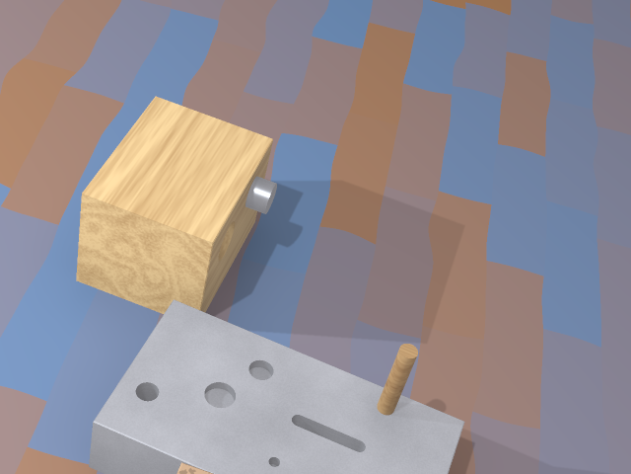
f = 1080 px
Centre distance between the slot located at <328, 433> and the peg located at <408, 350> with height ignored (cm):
3
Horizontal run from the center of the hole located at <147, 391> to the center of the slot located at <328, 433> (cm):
8
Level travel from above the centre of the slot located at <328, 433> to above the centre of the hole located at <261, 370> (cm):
4
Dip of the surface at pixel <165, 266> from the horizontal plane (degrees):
90
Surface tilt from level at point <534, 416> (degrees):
0
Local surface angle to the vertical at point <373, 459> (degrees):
90
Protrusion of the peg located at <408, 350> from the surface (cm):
4
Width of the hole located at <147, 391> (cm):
1
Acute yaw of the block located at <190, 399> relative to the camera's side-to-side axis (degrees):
20
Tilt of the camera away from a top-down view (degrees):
46
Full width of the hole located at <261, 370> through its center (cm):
1
